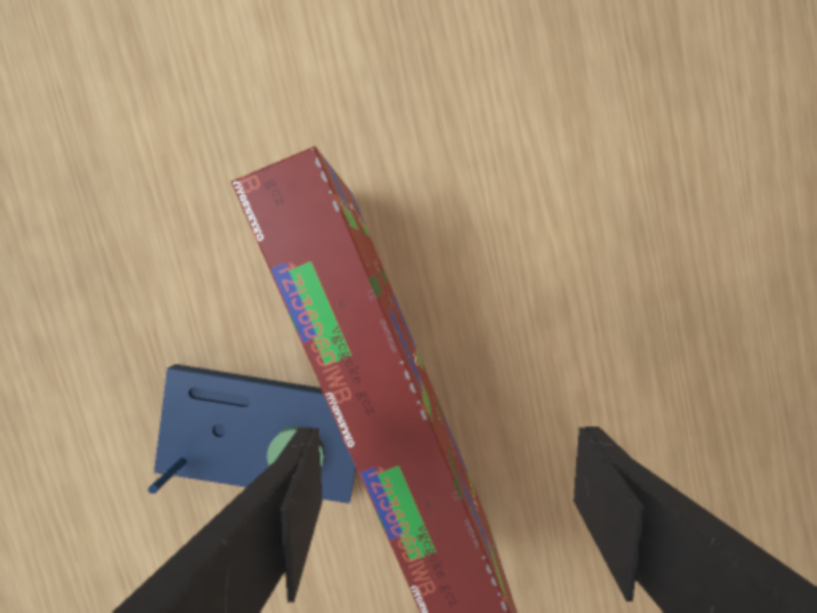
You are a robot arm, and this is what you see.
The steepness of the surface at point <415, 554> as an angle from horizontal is 0 deg.
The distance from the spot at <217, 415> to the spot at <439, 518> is 6.4 inches.
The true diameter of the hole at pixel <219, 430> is 0.3 inches.
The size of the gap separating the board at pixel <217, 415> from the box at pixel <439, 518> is 0.3 inches.
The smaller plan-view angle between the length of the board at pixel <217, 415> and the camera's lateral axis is 10 deg.
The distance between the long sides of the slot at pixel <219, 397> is 0.3 inches.
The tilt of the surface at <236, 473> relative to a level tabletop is 0 deg.
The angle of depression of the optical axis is 84 deg.
